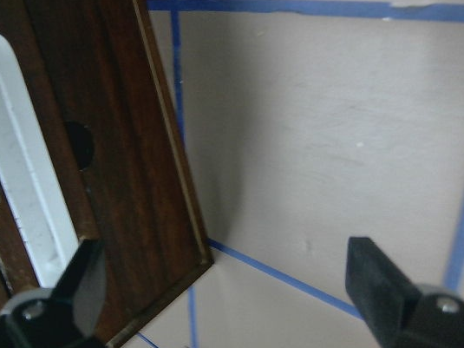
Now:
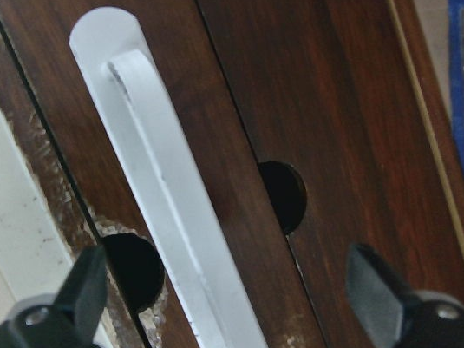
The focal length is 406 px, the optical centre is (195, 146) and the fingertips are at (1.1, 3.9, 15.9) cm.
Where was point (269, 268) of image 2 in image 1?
[69, 189]
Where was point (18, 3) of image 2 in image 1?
out of view
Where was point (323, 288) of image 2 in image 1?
[104, 206]
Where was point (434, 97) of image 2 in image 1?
[167, 98]
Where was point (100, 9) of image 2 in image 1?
out of view
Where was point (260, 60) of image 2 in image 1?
[68, 58]
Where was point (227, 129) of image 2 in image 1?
[45, 97]
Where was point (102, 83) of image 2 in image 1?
out of view
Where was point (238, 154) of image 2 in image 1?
[52, 113]
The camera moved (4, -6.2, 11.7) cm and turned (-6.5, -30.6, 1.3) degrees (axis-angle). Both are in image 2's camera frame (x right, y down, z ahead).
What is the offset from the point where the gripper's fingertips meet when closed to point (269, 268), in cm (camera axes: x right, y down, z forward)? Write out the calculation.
In image 1: (69, 189)
Lens distortion: small
Without the rotation = (69, 189) rotated by (6.5, 30.6, -1.3) degrees = (292, 142)
Shift in y = 142 - 268 = -126 px
Pixels from centre = 142 - 146 = -4 px
Depth = (focal length * move down - pixels from centre * move ahead) / shift = (406 * (-6.2) - (-4) * 11.7) / (-126) = (-2517.2 - (-46.8)) / (-126) = -2470.4 / (-126) = 19.6 cm
Right of the camera = (x - centre x) * depth / focal length = (269 - 195) * 19.6 / 406 = 3.6 cm
Down from the camera = (y - centre y) * depth / focal length = (268 - 146) * 19.6 / 406 = 5.9 cm
Offset = (right, down, depth) - fingertips = (3.6, 5.9, 19.6) - (1.1, 3.9, 15.9) = (2.5, 2.0, 3.7) cm
Between the fingers? no
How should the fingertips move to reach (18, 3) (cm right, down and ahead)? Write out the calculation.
In image 1: out of view, so can't triangulate
Depth: about 16.1 cm
Right of the camera = (x - centre x) * depth / focal length = (18 - 195) * 16.1 / 406 = -7.0 cm
Down from the camera = (y - centre y) * depth / focal length = (3 - 146) * 16.1 / 406 = -5.7 cm
Offset = (right, down, depth) - fingertips = (-7.0, -5.7, 16.1) - (1.1, 3.9, 15.9) = (-8.1, -9.6, 0.2) cm
Between the fingers? no
